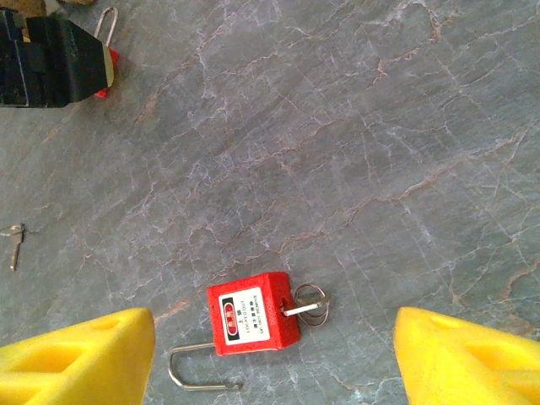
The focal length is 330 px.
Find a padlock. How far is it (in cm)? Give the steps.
Position in the image: (254, 310)
Edge pixels: (210, 287), (259, 350)
Apparent span = sqrt((259 - 210)^2 + (350 - 287)^2) = 80 px
True span: about 4.6 cm
Distance from the camera = focal length * true span / apparent span = 330 * 4.6 / 80 = 19.0 cm
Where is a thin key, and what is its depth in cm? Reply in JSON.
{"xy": [18, 235], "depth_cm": 37.2}
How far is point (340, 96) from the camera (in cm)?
18.9
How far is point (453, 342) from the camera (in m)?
0.070
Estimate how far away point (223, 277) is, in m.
0.214
